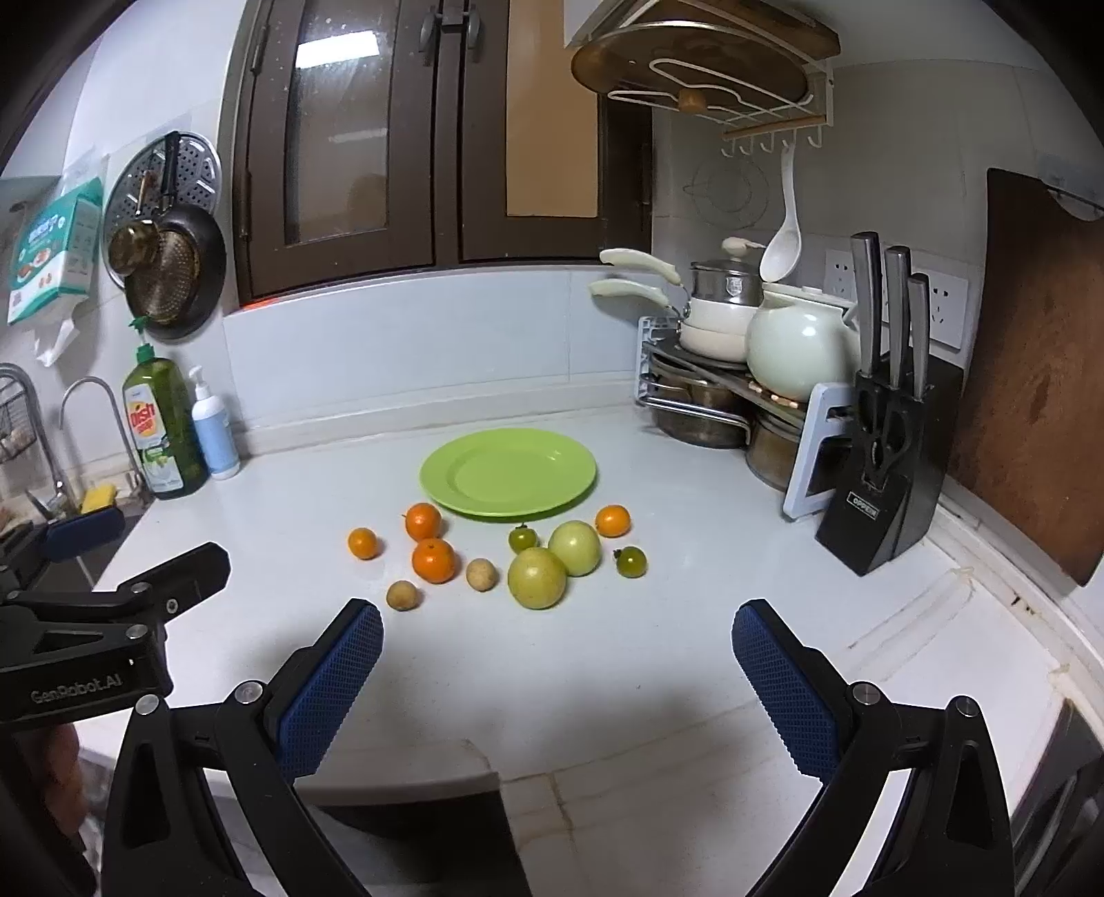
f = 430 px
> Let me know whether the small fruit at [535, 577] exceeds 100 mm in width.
Nope
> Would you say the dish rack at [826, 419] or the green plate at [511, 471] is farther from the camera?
The green plate
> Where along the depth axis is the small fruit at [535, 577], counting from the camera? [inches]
Around 13.4 in
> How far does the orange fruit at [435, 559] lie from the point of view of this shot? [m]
Around 0.366 m
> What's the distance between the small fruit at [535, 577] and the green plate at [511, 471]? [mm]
Around 237 mm
